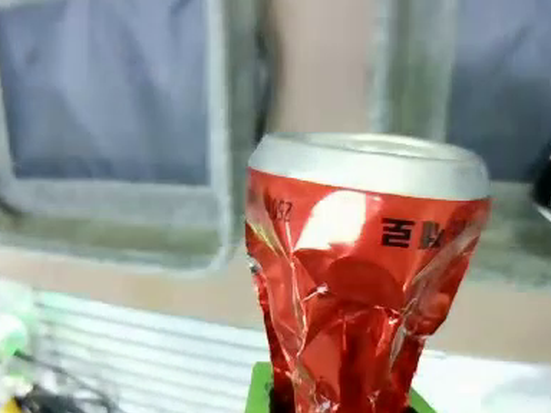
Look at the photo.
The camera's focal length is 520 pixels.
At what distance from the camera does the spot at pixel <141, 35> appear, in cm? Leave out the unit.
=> 36.1
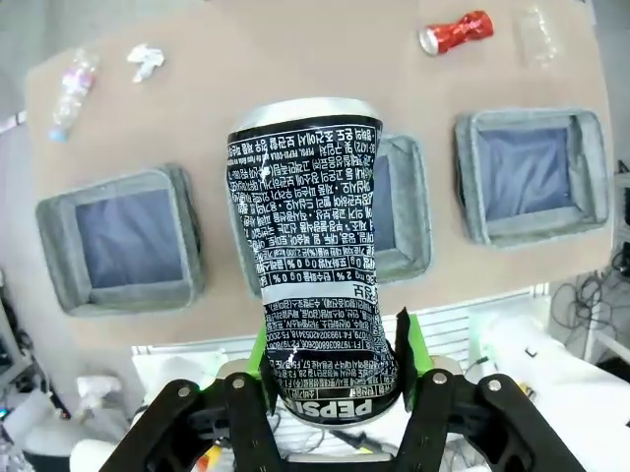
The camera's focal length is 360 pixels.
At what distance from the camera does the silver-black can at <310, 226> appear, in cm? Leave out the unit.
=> 9.7
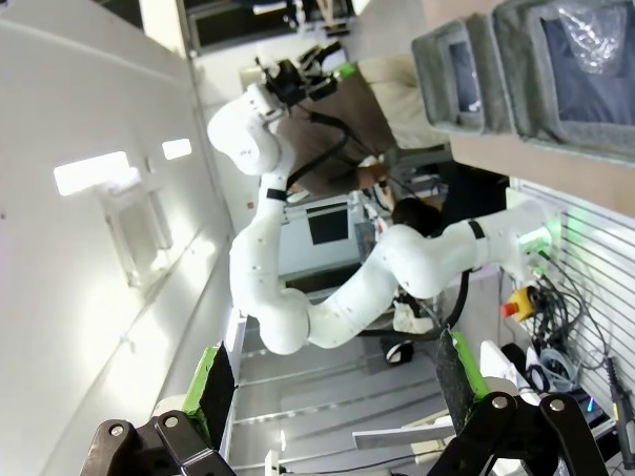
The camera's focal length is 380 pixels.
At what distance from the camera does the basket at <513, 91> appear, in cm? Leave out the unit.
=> 50.2
